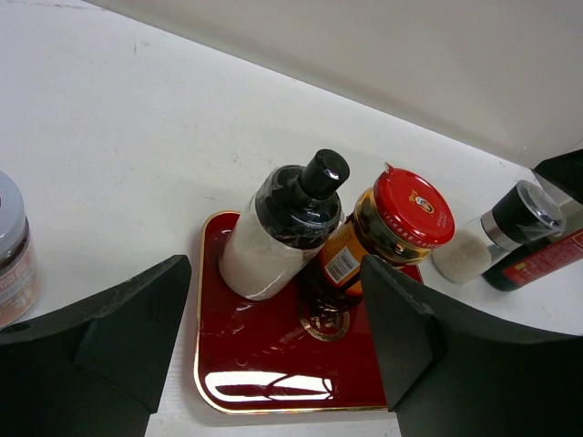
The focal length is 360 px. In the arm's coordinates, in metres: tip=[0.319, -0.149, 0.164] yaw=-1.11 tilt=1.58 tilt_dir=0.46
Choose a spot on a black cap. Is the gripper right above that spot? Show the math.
Black cap: at (326, 172)
Spot straight below the gripper: (192, 362)
Gap right in the picture ~ 0.034 m
Gap up in the picture ~ 0.075 m
Picture right, in the arm's axes = (cos(yaw), sin(yaw)) = (cos(-1.11), sin(-1.11)) = (0.445, -0.896)
Picture up, in the arm's axes = (-sin(yaw), cos(yaw)) = (0.896, 0.445)
Move = gap right * picture right + gap up * picture up = 0.034 * (0.445, -0.896) + 0.075 * (0.896, 0.445) = (0.082, 0.003) m
New position = tip + move = (0.319, -0.149) + (0.082, 0.003) = (0.401, -0.146) m
Length of the move = sqrt(0.082**2 + 0.003**2) = 0.082 m
Lined up (within 0.02 m)? 0.082 >= 0.02, so no
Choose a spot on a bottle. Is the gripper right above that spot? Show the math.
Bottle: at (290, 218)
Spot straight below the gripper: (192, 362)
Gap right in the picture ~ 0.027 m
Gap up in the picture ~ 0.065 m
Picture right, in the arm's axes = (cos(yaw), sin(yaw)) = (cos(-1.11), sin(-1.11)) = (0.445, -0.896)
Picture up, in the arm's axes = (-sin(yaw), cos(yaw)) = (0.896, 0.445)
Move = gap right * picture right + gap up * picture up = 0.027 * (0.445, -0.896) + 0.065 * (0.896, 0.445) = (0.070, 0.005) m
New position = tip + move = (0.319, -0.149) + (0.070, 0.005) = (0.389, -0.144) m
Length of the move = sqrt(0.070**2 + 0.005**2) = 0.070 m
Lined up (within 0.02 m)? 0.070 >= 0.02, so no
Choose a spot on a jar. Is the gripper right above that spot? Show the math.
Jar: at (19, 278)
Spot straight below the gripper: (192, 362)
Gap right in the picture ~ -0.111 m
Gap up in the picture ~ 0.020 m
Picture right, in the arm's axes = (cos(yaw), sin(yaw)) = (cos(-1.11), sin(-1.11)) = (0.445, -0.896)
Picture up, in the arm's axes = (-sin(yaw), cos(yaw)) = (0.896, 0.445)
Move = gap right * picture right + gap up * picture up = -0.111 * (0.445, -0.896) + 0.020 * (0.896, 0.445) = (-0.031, 0.108) m
New position = tip + move = (0.319, -0.149) + (-0.031, 0.108) = (0.288, -0.041) m
Length of the move = sqrt((-0.031)**2 + 0.108**2) = 0.112 m
Lined up (within 0.02 m)? 0.112 >= 0.02, so no
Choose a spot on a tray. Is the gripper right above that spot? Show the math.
Tray: at (260, 363)
Spot straight below the gripper: (192, 362)
Gap right in the picture ~ 0.055 m
Gap up in the picture ~ 0.011 m
Picture right, in the arm's axes = (cos(yaw), sin(yaw)) = (cos(-1.11), sin(-1.11)) = (0.445, -0.896)
Picture up, in the arm's axes = (-sin(yaw), cos(yaw)) = (0.896, 0.445)
Move = gap right * picture right + gap up * picture up = 0.055 * (0.445, -0.896) + 0.011 * (0.896, 0.445) = (0.034, -0.044) m
New position = tip + move = (0.319, -0.149) + (0.034, -0.044) = (0.353, -0.193) m
Length of the move = sqrt(0.034**2 + (-0.044)**2) = 0.056 m
Lined up (within 0.02 m)? 0.056 >= 0.02, so no
